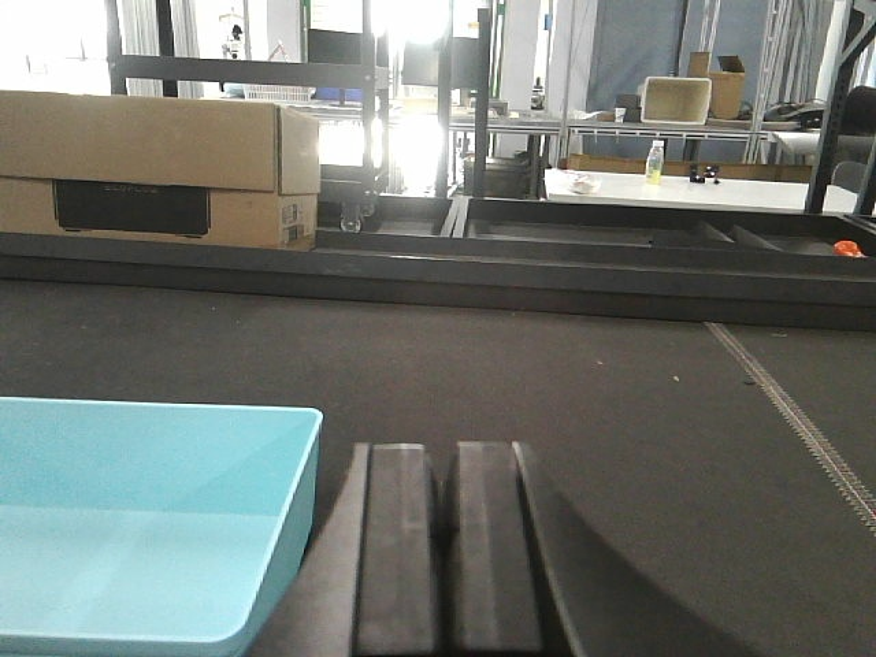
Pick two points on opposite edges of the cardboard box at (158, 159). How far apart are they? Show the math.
Physical size ≈ 21.4 cm
Edge pixels: (155, 240), (161, 99)
Apparent size = √((161 - 155)² + (240 - 99)²) = 141 px
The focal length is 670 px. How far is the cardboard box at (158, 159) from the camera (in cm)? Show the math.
Distance = focal length × physical size / apparent size = 670 × 21.4 / 141 = 101.7 cm
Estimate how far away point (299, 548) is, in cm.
48.6
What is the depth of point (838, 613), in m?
0.482
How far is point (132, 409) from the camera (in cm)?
53.9
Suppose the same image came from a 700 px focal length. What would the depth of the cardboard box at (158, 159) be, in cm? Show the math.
Distance = focal length × physical size / apparent size = 700 × 21.4 / 141 = 106.2 cm
